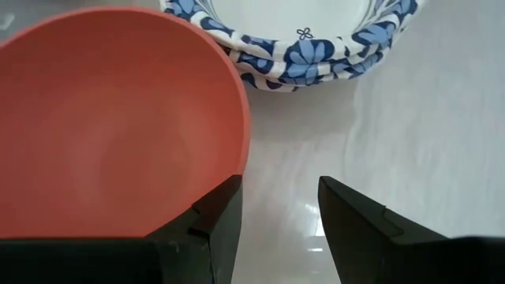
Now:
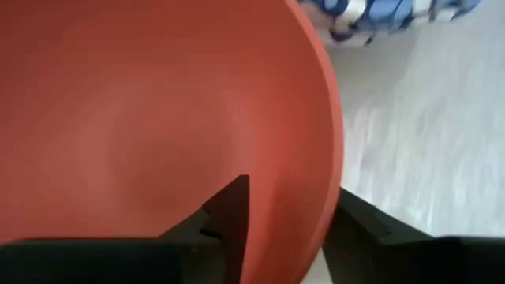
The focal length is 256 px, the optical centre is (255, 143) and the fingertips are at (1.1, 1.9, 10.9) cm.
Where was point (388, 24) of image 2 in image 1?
[305, 79]
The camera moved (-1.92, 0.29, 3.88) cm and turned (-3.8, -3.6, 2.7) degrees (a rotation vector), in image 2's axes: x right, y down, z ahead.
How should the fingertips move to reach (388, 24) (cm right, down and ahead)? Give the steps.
Same point in image 1: (305, 79)
Lens distortion: small
Without the rotation = (305, 79) rotated by (3.8, 3.6, -2.7) degrees = (319, 57)
Shift in x = 319 - 388 = -69 px
Pixels from centre = 319 - 255 = 64 px
Depth = (focal length * move right - pixels from centre * move ahead) / shift = (256 * (-1.92) - 64 * 3.88) / (-69) = (-491.52 - 248.32) / (-69) = -739.84 / (-69) = 10.7 cm
Right of the camera = (x - centre x) * depth / focal length = (388 - 255) * 10.7 / 256 = 5.6 cm
Down from the camera = (y - centre y) * depth / focal length = (24 - 143) * 10.7 / 256 = -5.0 cm
From the fingertips = (right, down, depth) - fingertips = (5.6, -5.0, 10.7) - (1.1, 1.9, 10.9) = (4.5, -6.9, -0.2) cm
Between the fingers? no
